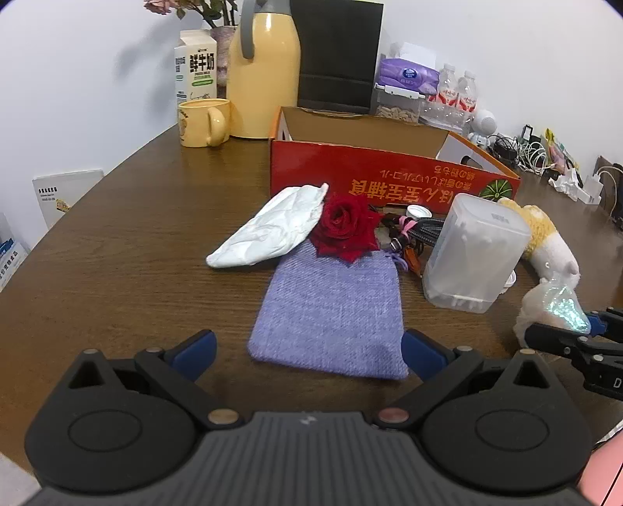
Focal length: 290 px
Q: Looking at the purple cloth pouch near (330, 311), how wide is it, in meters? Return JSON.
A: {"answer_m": 0.098}
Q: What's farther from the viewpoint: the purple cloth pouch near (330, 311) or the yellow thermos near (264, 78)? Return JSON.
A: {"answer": "yellow thermos"}
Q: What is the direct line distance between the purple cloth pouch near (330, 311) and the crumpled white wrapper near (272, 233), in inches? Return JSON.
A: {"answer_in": 2.7}
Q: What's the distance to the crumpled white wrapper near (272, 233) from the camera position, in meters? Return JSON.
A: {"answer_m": 0.206}
